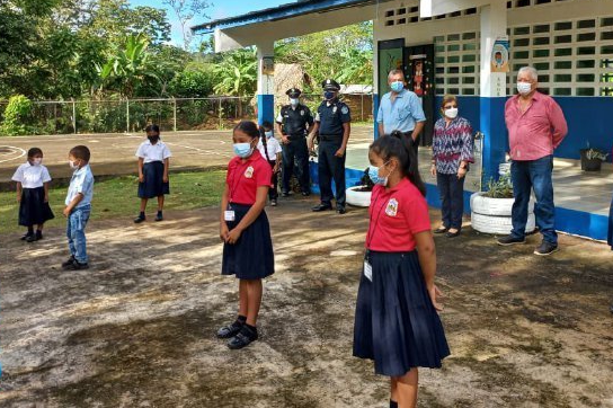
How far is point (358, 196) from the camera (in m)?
9.207
